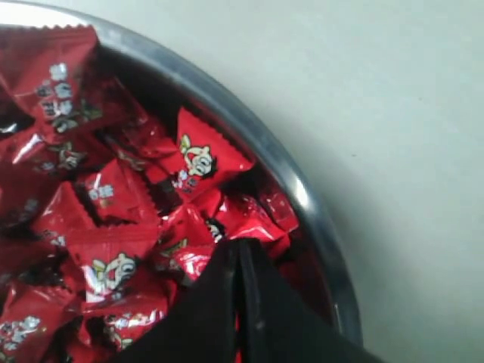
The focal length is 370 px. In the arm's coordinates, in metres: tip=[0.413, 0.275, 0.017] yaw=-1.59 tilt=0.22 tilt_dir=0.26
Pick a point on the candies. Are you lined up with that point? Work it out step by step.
Candies: at (114, 219)
Going straight down, the gripper lands at: (242, 229)
Error right in the image: about -0.047 m
Error up in the image: about 0.008 m
Image right, in the arm's axes = (cos(yaw), sin(yaw)) = (cos(-1.59), sin(-1.59)) = (-0.019, -1.000)
Image up, in the arm's axes = (-sin(yaw), cos(yaw)) = (1.000, -0.019)
Move = error right * image right + error up * image up = -0.047 * (-0.019, -1.000) + 0.008 * (1.000, -0.019) = (0.009, 0.047) m
Target = tip + move = (0.413, 0.275) + (0.009, 0.047) = (0.422, 0.322) m
Distance to move = sqrt(0.009^2 + 0.047^2) = 0.048 m
Lined up (within 0.02 m)? 0.048 >= 0.02, so no
